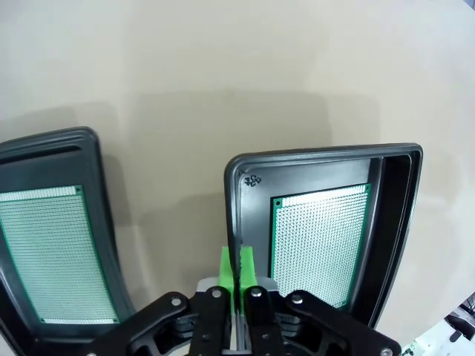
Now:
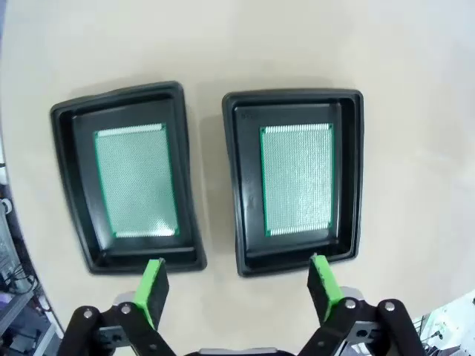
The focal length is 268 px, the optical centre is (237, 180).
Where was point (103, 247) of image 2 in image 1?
[32, 333]
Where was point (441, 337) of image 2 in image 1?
[411, 353]
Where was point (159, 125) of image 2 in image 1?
[73, 188]
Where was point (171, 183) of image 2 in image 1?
[99, 264]
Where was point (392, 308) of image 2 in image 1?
on the gripper
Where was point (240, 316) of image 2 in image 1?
out of view
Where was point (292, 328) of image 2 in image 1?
out of view
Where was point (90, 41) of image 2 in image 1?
out of view
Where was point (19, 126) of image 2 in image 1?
out of view
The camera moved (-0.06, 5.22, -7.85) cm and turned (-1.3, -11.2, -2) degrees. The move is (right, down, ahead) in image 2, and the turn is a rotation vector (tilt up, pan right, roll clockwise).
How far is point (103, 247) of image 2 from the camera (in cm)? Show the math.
In image 1: (32, 333)
Lens distortion: too large to triangulate
Depth by eye: about 28.2 cm
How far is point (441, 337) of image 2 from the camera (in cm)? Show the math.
In image 1: (411, 353)
Lens distortion: too large to triangulate
Depth by eye: about 54.3 cm
